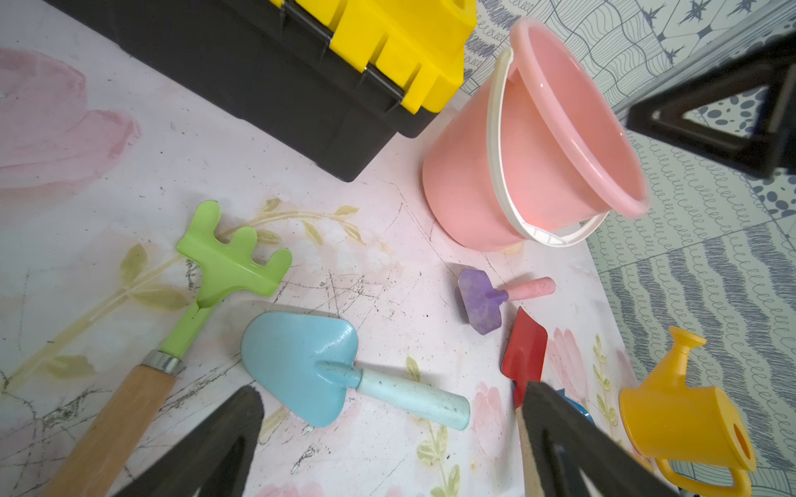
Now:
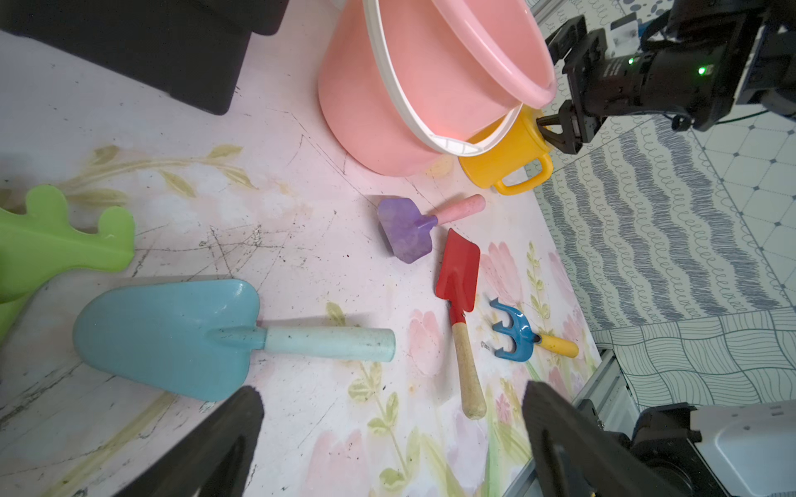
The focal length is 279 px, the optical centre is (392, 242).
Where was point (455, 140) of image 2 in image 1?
[542, 230]
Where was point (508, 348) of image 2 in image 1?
hidden
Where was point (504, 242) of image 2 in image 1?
[569, 330]
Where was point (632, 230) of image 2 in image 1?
[720, 346]
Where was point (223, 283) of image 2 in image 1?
[337, 322]
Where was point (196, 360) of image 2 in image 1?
[308, 385]
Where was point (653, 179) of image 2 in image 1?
[747, 293]
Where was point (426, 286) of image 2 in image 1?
[493, 361]
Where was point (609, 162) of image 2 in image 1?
[690, 266]
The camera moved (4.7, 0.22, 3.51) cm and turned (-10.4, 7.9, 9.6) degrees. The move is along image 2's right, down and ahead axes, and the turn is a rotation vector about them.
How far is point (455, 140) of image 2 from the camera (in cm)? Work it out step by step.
Same point in image 1: (542, 230)
Lens distortion: small
Corrected for the turn = (542, 230) rotated by (10.4, -7.9, -9.6) degrees = (491, 159)
Shift in x = 491 - 455 = 36 px
Pixels from centre = 491 - 392 = 99 px
Depth = (focal length × move right - pixels from centre × move ahead) / shift = (279 × 4.7 - 99 × 3.51) / 36 = (1311.3 - 347.49) / 36 = 963.81 / 36 = 26.8 cm
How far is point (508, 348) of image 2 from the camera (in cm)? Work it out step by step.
Same point in image 1: hidden, so can't triangulate
Depth ≈ 38.9 cm
